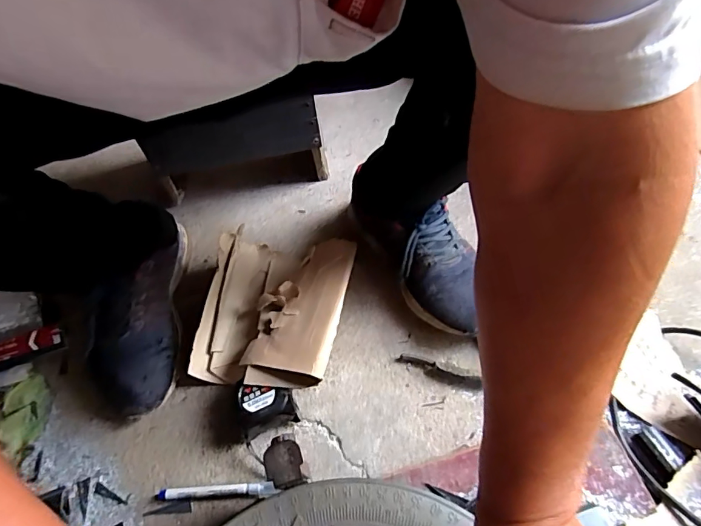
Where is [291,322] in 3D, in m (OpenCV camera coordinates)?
(-0.071, 0.072, 0.555)

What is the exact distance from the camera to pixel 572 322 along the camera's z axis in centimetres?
23.0

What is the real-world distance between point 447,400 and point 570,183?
0.372m

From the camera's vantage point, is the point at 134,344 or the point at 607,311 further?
the point at 134,344

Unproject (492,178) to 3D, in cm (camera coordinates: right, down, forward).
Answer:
(7.3, -4.3, 23.5)

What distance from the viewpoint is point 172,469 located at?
0.512 meters

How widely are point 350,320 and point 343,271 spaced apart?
2.61 inches

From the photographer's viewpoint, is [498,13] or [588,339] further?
[588,339]

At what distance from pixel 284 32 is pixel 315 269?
0.386 metres

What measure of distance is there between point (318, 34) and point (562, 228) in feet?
0.529

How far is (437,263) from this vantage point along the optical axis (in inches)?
21.77

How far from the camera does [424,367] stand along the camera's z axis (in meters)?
0.553

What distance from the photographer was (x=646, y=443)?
1.552 ft

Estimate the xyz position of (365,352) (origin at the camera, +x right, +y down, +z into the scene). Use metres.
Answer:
(0.019, 0.112, 0.574)

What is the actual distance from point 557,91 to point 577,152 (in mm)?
33

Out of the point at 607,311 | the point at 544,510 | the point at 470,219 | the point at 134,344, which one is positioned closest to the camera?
the point at 607,311

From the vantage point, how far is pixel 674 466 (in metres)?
0.450

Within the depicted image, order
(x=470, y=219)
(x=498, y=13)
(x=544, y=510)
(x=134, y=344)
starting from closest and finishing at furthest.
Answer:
(x=498, y=13) < (x=544, y=510) < (x=134, y=344) < (x=470, y=219)

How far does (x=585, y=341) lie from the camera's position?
0.765 feet

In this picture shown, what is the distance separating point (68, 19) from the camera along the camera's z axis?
20.7cm

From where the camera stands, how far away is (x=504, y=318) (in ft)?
0.836

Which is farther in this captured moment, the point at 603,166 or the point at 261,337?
the point at 261,337

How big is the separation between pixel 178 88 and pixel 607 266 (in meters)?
0.259
